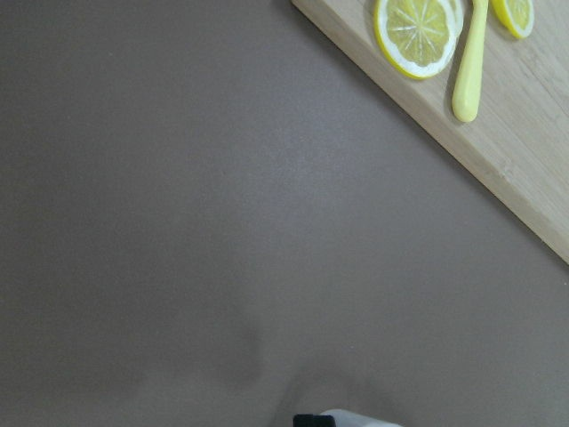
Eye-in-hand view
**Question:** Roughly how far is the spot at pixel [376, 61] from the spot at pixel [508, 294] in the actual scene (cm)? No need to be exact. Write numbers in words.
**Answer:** Nineteen centimetres.

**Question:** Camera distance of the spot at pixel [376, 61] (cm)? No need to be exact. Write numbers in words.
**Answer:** Twenty-four centimetres.

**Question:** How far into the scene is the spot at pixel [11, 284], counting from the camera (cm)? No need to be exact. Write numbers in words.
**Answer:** Fourteen centimetres.

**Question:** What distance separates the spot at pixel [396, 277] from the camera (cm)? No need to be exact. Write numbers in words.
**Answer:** Twenty-four centimetres.

